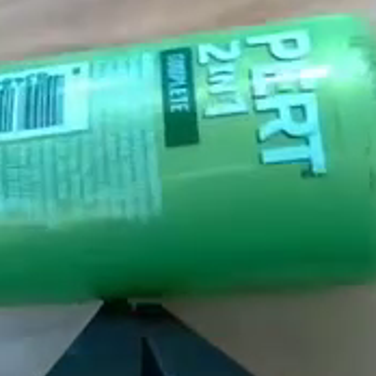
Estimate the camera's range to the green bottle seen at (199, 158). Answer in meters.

0.088

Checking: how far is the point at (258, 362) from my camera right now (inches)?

4.7

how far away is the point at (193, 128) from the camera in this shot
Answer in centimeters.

8.9

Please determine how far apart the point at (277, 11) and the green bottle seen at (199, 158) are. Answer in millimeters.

48

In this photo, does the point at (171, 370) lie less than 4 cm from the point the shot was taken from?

No

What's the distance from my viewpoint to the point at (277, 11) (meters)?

0.125

